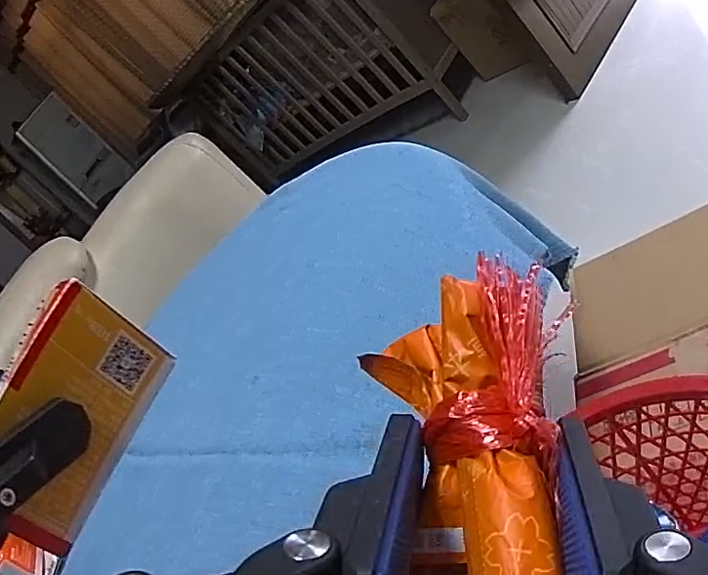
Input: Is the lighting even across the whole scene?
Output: No, the floor at the upper right is very bright while the upper left corner is quite dark.
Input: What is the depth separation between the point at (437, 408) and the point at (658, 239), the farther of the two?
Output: That's about 15.2 inches.
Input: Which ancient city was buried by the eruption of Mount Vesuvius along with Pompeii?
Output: Herculaneum was also buried in the eruption of AD 79.
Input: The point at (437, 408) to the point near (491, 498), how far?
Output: Estimated: 0.8 inches.
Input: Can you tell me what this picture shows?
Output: A gripper holds a shiny orange package tied with red plastic string above a blue cloth-covered surface, with a yellow box on the left and a red plastic basket on the right.
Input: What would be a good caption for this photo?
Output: A robotic grip on a bright orange bundle tied up in red string.
